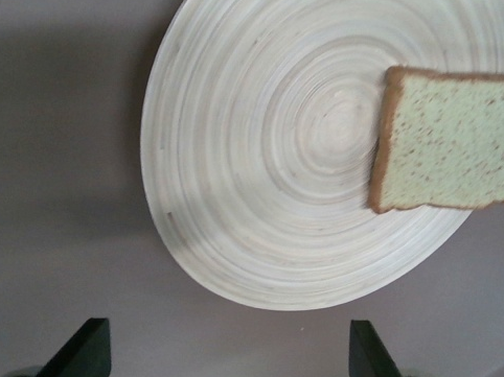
**Question:** Please provide the x, y, z coordinates, in centimeters, of the bread in a frame centered at the closed fingertips of the gripper and aligned with the camera (x right, y down, z forward).
**Answer:** (17.2, -8.8, 14.3)

